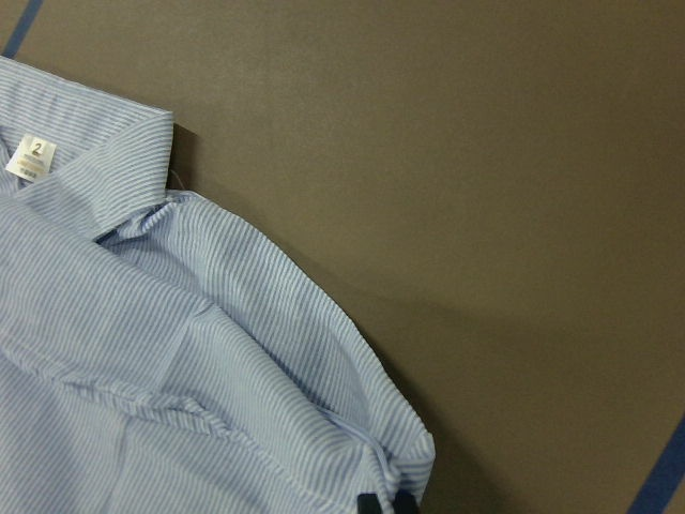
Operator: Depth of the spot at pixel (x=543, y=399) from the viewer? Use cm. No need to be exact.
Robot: 20cm
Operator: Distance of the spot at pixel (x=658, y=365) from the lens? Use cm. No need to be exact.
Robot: 19cm
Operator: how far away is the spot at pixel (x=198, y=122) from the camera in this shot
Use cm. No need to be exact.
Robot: 26cm
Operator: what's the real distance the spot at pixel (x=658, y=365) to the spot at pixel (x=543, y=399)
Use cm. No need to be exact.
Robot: 5cm
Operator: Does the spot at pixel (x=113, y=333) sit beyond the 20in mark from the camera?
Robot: no
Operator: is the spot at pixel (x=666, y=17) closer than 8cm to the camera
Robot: no
